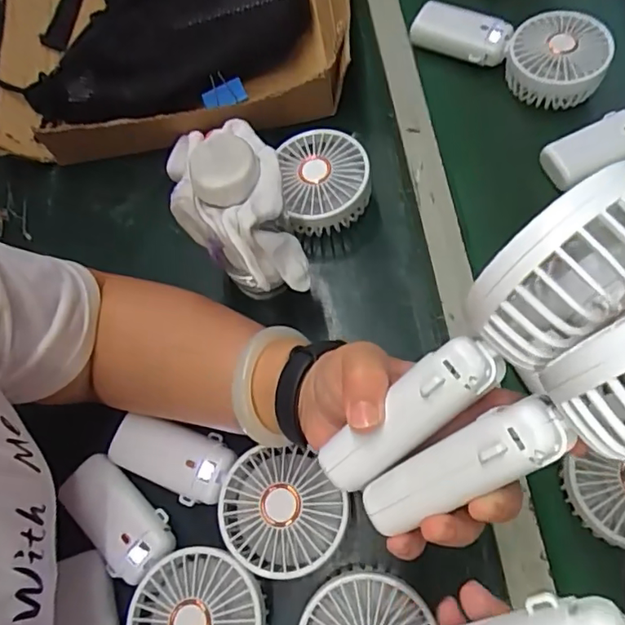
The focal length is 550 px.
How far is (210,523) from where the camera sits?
0.392 meters

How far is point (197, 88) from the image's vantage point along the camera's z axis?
1.676 ft

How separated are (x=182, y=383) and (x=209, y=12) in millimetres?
351

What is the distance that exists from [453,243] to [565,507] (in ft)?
0.730

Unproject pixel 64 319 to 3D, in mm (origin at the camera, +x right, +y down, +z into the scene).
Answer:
(-153, 4, 339)

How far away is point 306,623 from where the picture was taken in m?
0.340

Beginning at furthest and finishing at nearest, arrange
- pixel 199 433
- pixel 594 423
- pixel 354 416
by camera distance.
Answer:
1. pixel 199 433
2. pixel 354 416
3. pixel 594 423

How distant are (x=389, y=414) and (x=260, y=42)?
406 millimetres

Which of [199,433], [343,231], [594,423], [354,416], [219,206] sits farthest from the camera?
[343,231]

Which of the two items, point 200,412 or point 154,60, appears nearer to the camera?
point 200,412

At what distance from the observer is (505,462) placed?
21.7 centimetres

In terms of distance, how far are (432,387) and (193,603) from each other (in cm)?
22.9

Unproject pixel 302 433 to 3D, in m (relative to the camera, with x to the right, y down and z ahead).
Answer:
(-0.006, 0.073, 0.331)

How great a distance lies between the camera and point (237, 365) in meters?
0.341

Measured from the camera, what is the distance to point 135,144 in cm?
50.3

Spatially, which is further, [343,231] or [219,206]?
[343,231]

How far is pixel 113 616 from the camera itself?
1.219ft

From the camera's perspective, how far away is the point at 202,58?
1.648 ft

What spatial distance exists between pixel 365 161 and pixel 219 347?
8.04 inches

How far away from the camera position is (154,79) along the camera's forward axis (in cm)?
50.2

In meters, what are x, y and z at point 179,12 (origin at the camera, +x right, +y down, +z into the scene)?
(-0.122, -0.275, 0.508)

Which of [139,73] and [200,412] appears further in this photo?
[139,73]

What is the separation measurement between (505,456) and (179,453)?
0.832 feet
